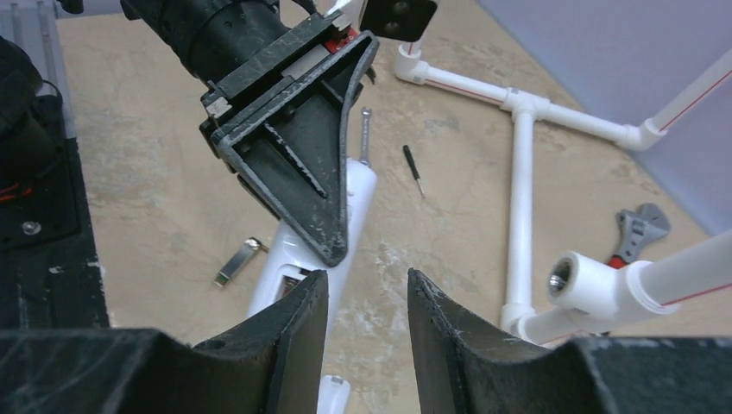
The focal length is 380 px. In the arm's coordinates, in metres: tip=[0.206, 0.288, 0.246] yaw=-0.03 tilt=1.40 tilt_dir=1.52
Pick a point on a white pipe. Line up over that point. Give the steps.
White pipe: at (692, 273)
Going straight down, the gripper lands at: (332, 380)
Gap right in the image ≈ 0.170 m
Gap up in the image ≈ 0.020 m
Image right, in the arm's axes = (cos(yaw), sin(yaw)) = (cos(-0.03), sin(-0.03)) = (1.000, -0.030)
Image up, in the arm's axes = (-sin(yaw), cos(yaw)) = (0.030, 1.000)
Move = gap right × image right + gap up × image up = 0.170 × (1.000, -0.030) + 0.020 × (0.030, 1.000) = (0.171, 0.015) m
Target = tip + move = (0.206, 0.288) + (0.171, 0.015) = (0.377, 0.303) m
Length of the move = √(0.171² + 0.015²) = 0.172 m
Lined up already (within 0.02 m)? 0.172 ≥ 0.02, so no
